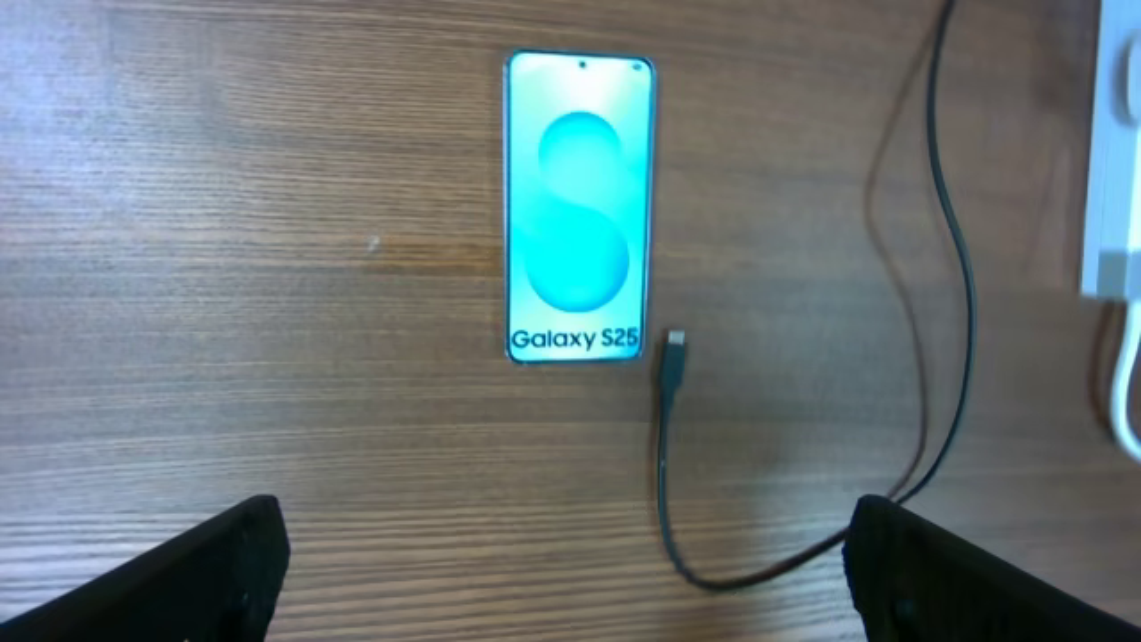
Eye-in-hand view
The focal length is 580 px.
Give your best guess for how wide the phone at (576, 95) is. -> 7.0 cm.
